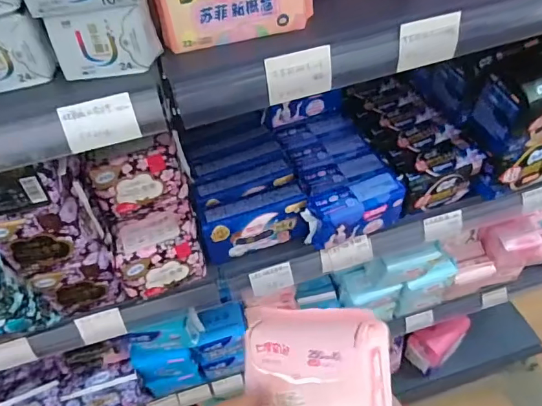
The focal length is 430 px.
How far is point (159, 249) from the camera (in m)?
0.634
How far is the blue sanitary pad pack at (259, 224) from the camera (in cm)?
69.7
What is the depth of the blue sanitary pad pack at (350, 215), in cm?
68.4
